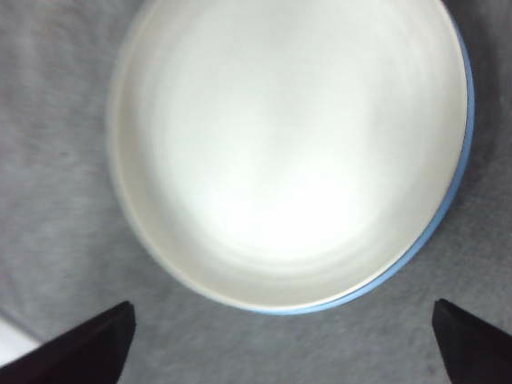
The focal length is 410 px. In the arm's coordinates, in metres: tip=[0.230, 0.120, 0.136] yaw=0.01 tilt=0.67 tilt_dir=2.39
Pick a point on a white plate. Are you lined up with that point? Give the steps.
White plate: pixel (289, 135)
Going straight down, the gripper lands at: (378, 287)
Error right in the image ≈ -0.057 m
Error up in the image ≈ 0.088 m
Image right, in the arm's axes = (cos(yaw), sin(yaw)) = (cos(0.01), sin(0.01)) = (1.000, 0.010)
Image up, in the arm's axes = (-sin(yaw), cos(yaw)) = (-0.010, 1.000)
Move = error right × image right + error up × image up = -0.057 × (1.000, 0.010) + 0.088 × (-0.010, 1.000) = (-0.058, 0.087) m
Target = tip + move = (0.230, 0.120) + (-0.058, 0.087) = (0.172, 0.207) m
Distance to move = √((-0.058)² + 0.087²) = 0.105 m
Lined up (within 0.02 m)? 0.105 ≥ 0.02, so no
